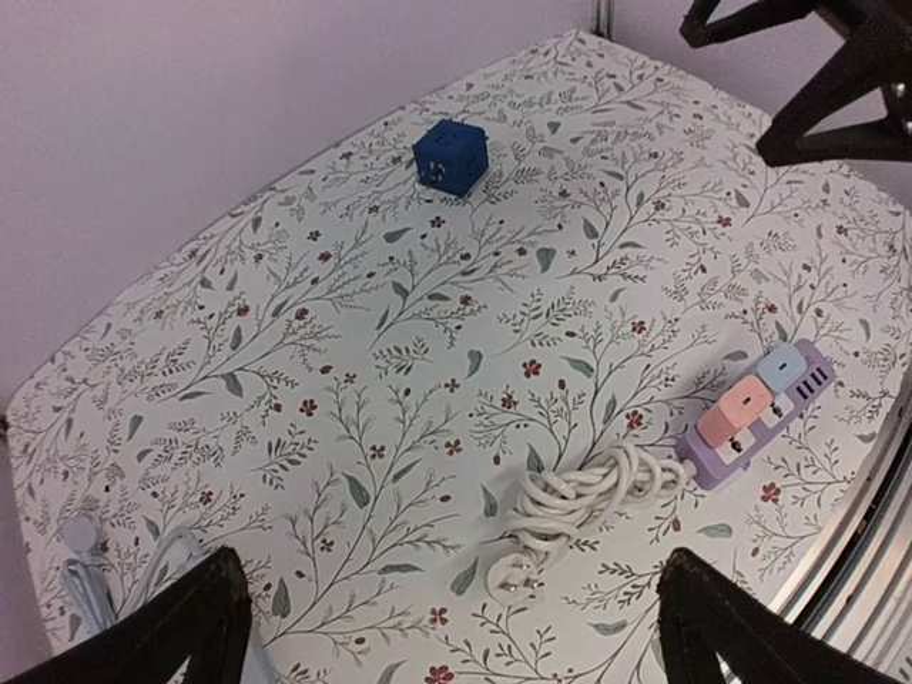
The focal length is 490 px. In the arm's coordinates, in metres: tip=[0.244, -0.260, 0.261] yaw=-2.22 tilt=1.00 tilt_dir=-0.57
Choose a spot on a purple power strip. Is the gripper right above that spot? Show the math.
Purple power strip: pixel (714, 463)
Spot straight below the gripper: (497, 603)
Offset right in the image ≈ 0.163 m
Offset up in the image ≈ 0.083 m
Image right, in the arm's axes = (cos(yaw), sin(yaw)) = (cos(-2.22), sin(-2.22)) = (-0.605, -0.797)
Image up, in the arm's axes = (-sin(yaw), cos(yaw)) = (0.797, -0.605)
Move = offset right × image right + offset up × image up = 0.163 × (-0.605, -0.797) + 0.083 × (0.797, -0.605) = (-0.032, -0.180) m
Goal = tip + move = (0.244, -0.260) + (-0.032, -0.180) = (0.212, -0.440) m
Length of the move = √((-0.032)² + (-0.180)²) = 0.183 m
Lined up (within 0.02 m)? 0.183 ≥ 0.02, so no
